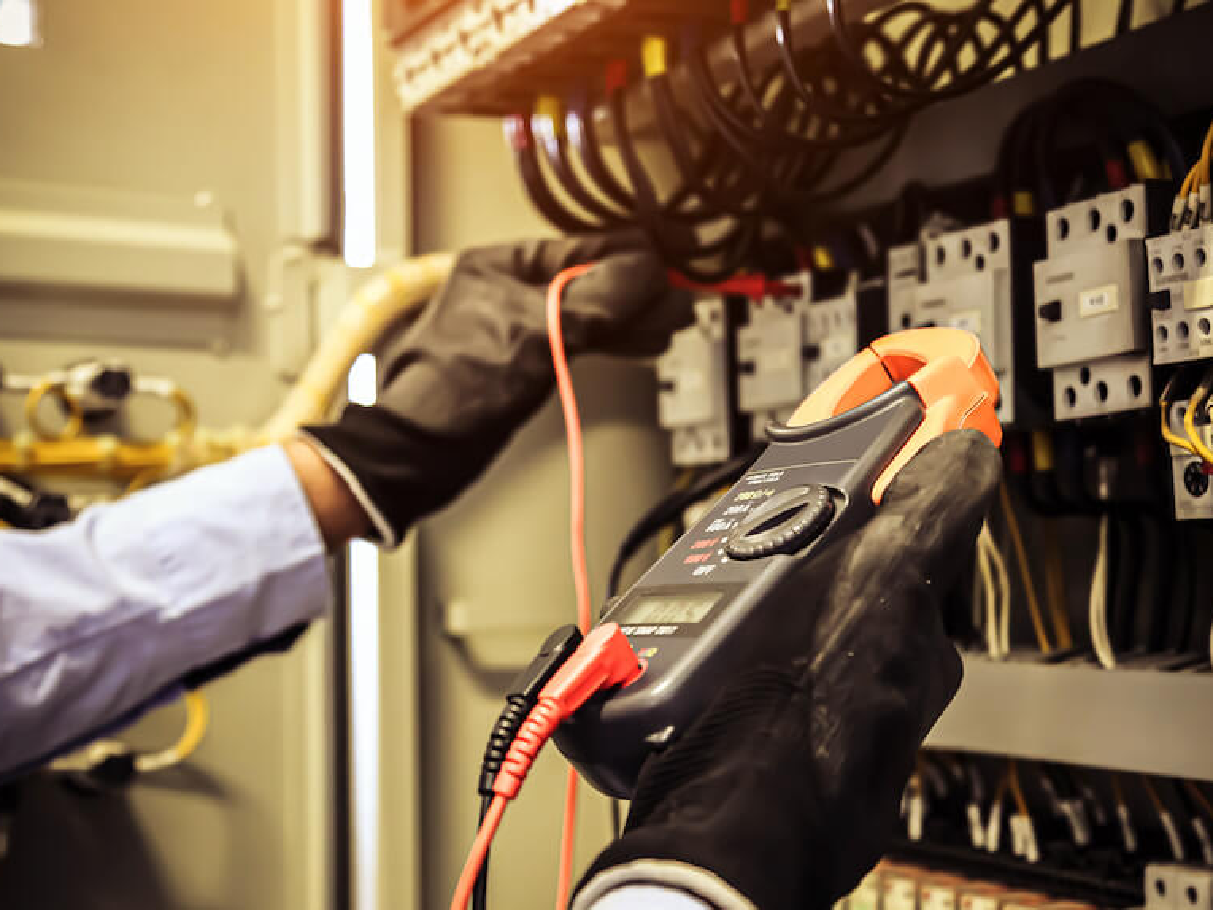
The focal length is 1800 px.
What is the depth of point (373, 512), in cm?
98.9
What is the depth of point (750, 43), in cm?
98.6
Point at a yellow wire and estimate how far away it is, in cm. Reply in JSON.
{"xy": [1024, 570], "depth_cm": 102.1}
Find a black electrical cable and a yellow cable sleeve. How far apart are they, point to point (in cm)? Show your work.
Black electrical cable: at (539, 180), depth ≈ 113.8 cm
Yellow cable sleeve: at (358, 337), depth ≈ 114.9 cm
Gap in the image plane ≈ 15.2 cm
Depth gap = 114.9 − 113.8 = 1.1 cm
Total distance = √(gap in the image plane² + depth gap²) = √(15.2² + 1.1²) = 15.2 cm
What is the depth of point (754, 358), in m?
1.10
